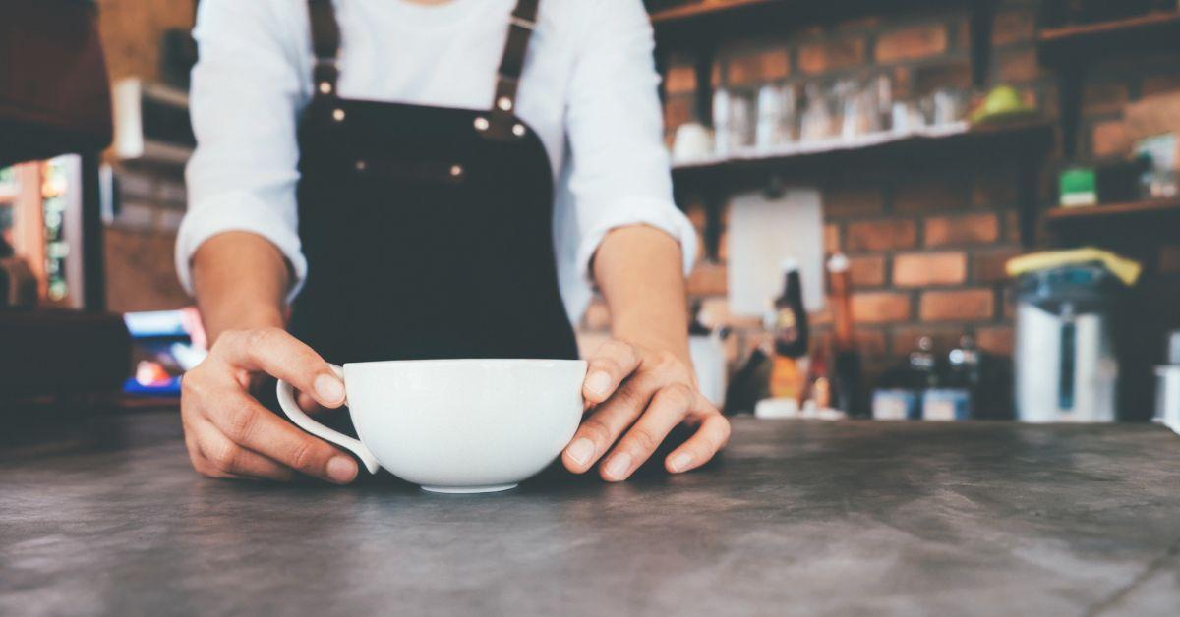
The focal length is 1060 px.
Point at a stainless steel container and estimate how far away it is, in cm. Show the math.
Position in the image: (1066, 346)
Endpoints: (1064, 421), (1066, 265)
Size in the image = √((1066 − 1064)² + (421 − 265)²) = 156 px
True size ≈ 32.7 cm
Depth = focal length × true size ÷ size in the image = 1060 × 32.7 ÷ 156 = 222.2 cm
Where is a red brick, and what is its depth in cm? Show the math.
Position in the image: (928, 269)
Endpoints: (893, 270), (966, 266)
Size in the image = √((966 − 893)² + (270 − 266)²) = 73 px
True size ≈ 17.8 cm
Depth = focal length × true size ÷ size in the image = 1060 × 17.8 ÷ 73 = 258.5 cm
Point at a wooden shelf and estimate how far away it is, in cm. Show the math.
Position in the image: (871, 152)
Endpoints: (673, 177), (1051, 135)
Size in the image = √((1051 − 673)² + (177 − 135)²) = 380 px
True size ≈ 90.8 cm
Depth = focal length × true size ÷ size in the image = 1060 × 90.8 ÷ 380 = 253.3 cm
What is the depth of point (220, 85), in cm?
134.0
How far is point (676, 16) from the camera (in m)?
2.690
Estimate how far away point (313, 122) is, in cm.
141.7
